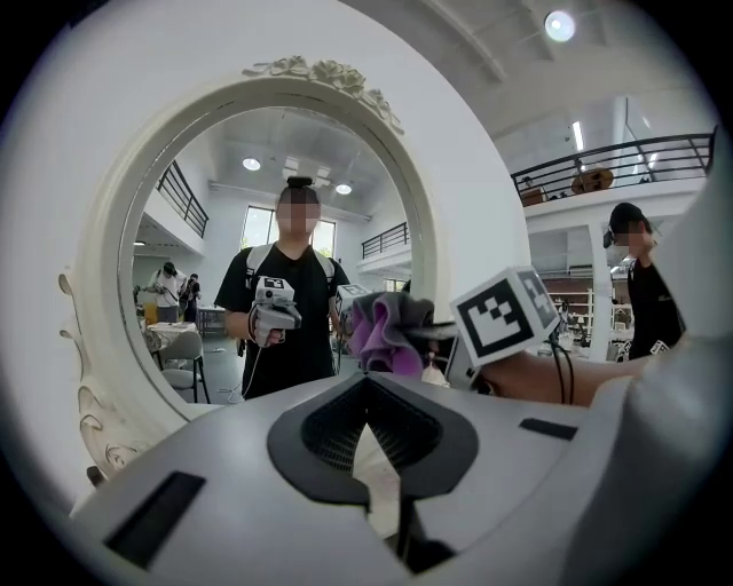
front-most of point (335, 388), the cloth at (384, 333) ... point (335, 388)
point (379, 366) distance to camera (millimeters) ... 228
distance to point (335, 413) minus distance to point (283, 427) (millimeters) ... 22
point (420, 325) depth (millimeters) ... 255
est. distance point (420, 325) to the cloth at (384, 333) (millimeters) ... 65
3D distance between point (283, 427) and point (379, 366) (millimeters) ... 191
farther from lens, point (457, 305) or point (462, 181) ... point (462, 181)
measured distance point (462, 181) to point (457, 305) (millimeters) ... 417
